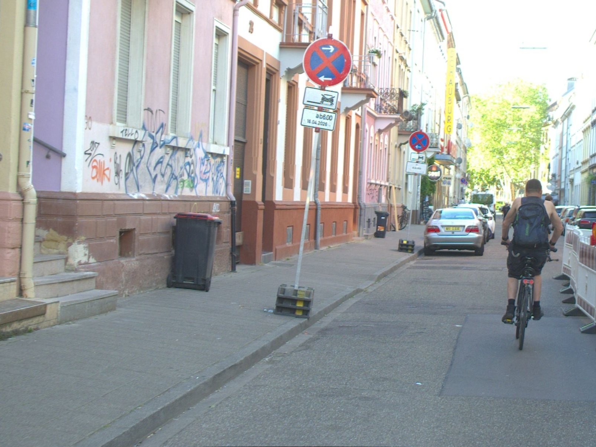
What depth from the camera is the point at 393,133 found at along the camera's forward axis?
4918 cm

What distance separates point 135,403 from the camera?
841 centimetres

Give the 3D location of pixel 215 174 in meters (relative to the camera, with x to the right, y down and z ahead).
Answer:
(-1.29, -0.76, 19.92)

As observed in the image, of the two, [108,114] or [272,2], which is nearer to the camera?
[108,114]

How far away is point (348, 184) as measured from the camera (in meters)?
36.6

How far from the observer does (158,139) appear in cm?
1660

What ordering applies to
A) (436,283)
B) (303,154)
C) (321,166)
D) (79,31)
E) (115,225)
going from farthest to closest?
(321,166), (303,154), (436,283), (115,225), (79,31)

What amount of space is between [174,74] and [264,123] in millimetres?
6957

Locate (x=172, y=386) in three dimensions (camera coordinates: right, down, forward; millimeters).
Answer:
(-931, 1198, 9464)

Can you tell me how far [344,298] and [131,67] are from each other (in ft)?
15.0

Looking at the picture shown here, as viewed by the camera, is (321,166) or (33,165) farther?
(321,166)

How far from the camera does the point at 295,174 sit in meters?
28.5

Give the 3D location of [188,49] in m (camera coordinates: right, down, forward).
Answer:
(-1.60, -2.52, 18.53)

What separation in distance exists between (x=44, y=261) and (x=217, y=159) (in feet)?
25.3

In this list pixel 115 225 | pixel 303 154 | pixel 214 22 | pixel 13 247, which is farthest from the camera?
pixel 303 154

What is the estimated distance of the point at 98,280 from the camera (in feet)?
45.4

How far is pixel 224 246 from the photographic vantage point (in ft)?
66.6

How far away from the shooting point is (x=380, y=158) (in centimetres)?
4539

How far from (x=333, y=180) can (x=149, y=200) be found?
59.0 feet

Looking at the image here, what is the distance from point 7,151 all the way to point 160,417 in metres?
4.44

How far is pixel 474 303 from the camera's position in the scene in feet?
60.9

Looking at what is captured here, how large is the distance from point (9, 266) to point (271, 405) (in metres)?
3.70

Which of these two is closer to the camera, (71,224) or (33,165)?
(33,165)
